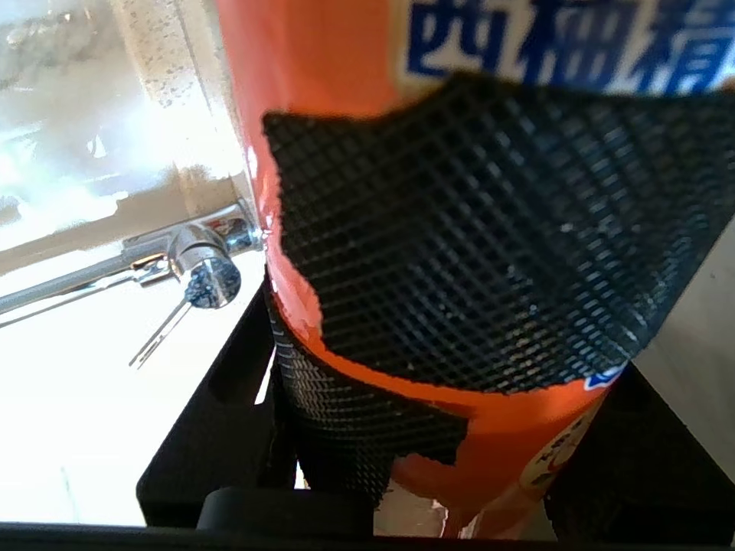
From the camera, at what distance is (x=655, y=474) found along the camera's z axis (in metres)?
0.08

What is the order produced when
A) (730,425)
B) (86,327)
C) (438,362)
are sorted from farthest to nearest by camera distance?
(86,327) > (730,425) > (438,362)

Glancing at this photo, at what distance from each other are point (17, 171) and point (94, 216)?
6.6 cm

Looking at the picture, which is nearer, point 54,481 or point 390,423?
point 390,423

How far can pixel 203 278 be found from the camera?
39.0 centimetres

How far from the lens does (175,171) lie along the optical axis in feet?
1.49

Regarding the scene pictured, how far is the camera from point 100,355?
1.625 ft

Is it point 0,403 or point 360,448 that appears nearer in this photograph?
point 360,448

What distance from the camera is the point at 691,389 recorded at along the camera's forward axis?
0.36m

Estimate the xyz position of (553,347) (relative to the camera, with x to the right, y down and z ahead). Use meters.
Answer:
(0.023, 0.009, 0.061)

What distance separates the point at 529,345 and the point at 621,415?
0.130 ft

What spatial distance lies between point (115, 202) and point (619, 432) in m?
0.46

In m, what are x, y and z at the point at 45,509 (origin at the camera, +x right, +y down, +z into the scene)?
(-0.353, 0.257, 0.537)

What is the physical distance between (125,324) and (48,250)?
10.0 centimetres

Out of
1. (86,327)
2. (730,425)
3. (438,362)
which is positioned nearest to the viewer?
(438,362)

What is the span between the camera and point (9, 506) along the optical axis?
51.5 cm

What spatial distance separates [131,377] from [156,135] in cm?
25.4

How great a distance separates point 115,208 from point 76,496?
0.34 metres

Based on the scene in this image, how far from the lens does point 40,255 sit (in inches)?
17.08

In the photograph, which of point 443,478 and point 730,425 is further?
point 730,425

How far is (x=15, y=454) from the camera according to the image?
1.626 feet

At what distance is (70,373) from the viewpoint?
1.601ft

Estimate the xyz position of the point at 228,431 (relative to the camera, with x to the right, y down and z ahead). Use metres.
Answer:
(-0.023, 0.026, 0.083)
